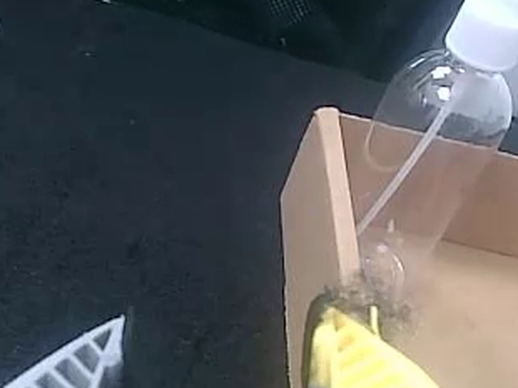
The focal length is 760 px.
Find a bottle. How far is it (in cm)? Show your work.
Position in the image: (443, 114)
Edges: (399, 70), (503, 131)
Apparent span = sqrt((503 - 399)^2 + (131 - 70)^2) = 121 px
Real span: about 4.1 cm
Depth = focal length * real span / apparent span = 760 * 4.1 / 121 = 25.8 cm
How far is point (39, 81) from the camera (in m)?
0.362
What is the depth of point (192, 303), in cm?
28.4
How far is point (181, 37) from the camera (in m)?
0.428
